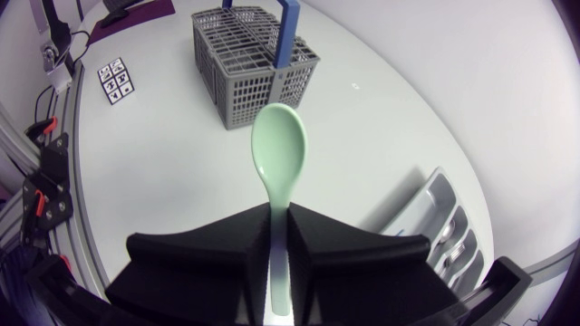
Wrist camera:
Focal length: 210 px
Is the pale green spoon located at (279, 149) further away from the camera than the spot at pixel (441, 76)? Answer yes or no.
No.

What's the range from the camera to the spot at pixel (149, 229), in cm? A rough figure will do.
23 centimetres, roughly.

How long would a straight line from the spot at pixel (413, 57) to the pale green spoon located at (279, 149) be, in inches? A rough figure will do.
Just about 27 inches.

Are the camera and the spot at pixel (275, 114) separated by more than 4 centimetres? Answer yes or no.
Yes.

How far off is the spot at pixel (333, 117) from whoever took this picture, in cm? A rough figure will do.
About 40 centimetres from the camera.

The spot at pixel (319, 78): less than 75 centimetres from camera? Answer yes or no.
Yes.

